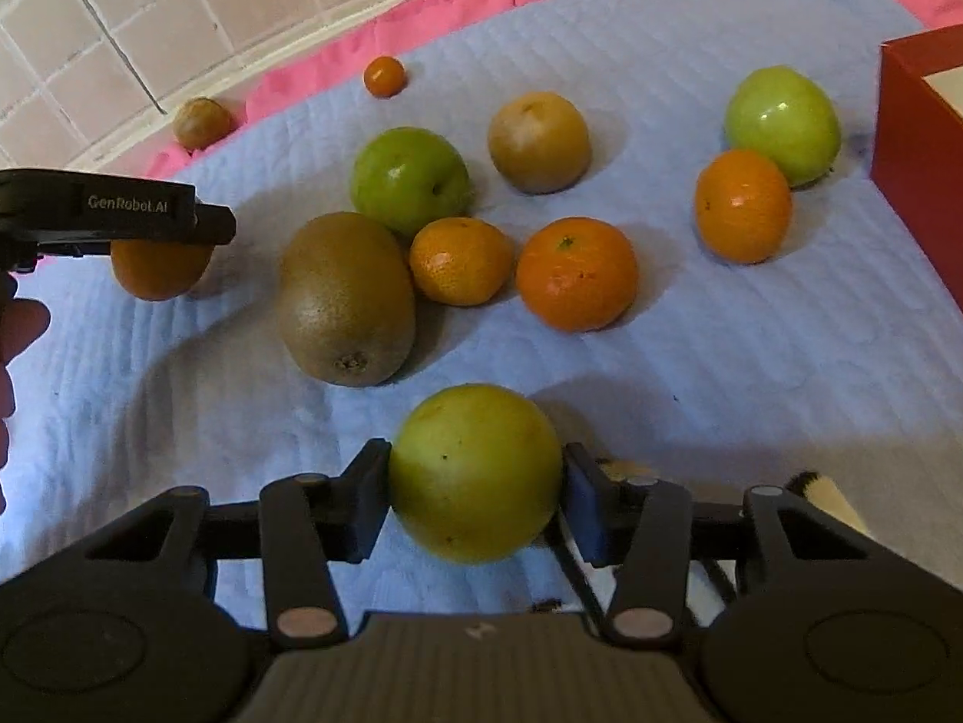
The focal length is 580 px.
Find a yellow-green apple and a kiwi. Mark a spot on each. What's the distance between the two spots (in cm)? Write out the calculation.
Yellow-green apple: pixel (475, 474), depth ≈ 11.6 cm
Kiwi: pixel (347, 300), depth ≈ 18.3 cm
Offset in the image plane ≈ 5.6 cm
Depth offset = 18.3 - 11.6 = 6.7 cm
Distance = sqrt(offset in the image plane^2 + depth offset^2) = sqrt(5.6^2 + 6.7^2) = 8.7 cm
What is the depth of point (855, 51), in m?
0.229
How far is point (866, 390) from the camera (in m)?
0.149
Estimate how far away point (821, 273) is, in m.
0.177
